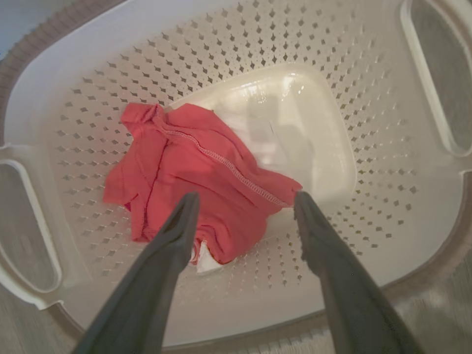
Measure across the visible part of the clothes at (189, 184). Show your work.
Real size ~ 20.2 cm
Endpoints: (121, 115), (251, 247)
Apparent size = sqrt((251 - 121)**2 + (247 - 115)**2) = 185 px
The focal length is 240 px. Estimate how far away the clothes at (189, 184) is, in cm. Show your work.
Depth = focal length * real size / apparent size = 240 * 20.2 / 185 = 26.2 cm
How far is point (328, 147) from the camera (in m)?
0.29
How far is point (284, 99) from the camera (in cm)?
29.9
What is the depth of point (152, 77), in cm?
23.5
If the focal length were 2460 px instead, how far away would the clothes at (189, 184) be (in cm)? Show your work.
Depth = focal length * real size / apparent size = 2460 * 20.2 / 185 = 268.6 cm
